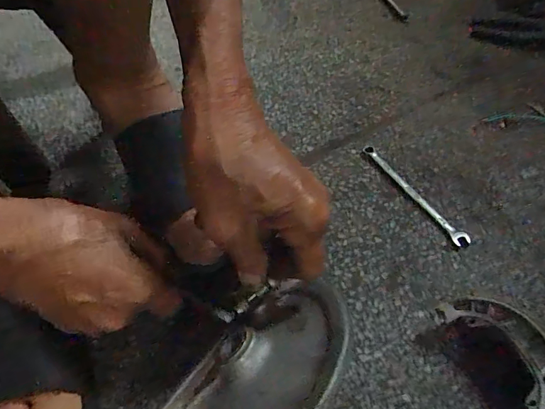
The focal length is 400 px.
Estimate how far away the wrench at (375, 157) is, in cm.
38.9
